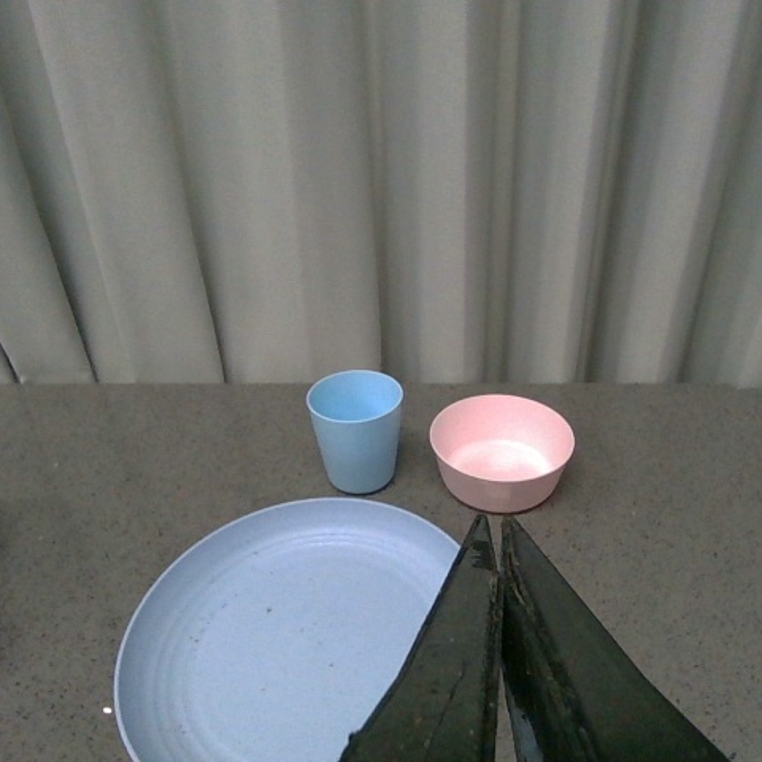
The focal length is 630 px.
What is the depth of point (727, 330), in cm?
67.7
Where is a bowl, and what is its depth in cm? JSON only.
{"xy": [500, 445], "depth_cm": 57.8}
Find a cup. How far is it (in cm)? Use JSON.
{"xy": [353, 405], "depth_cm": 54.8}
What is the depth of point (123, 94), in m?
0.52
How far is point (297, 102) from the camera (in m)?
0.53
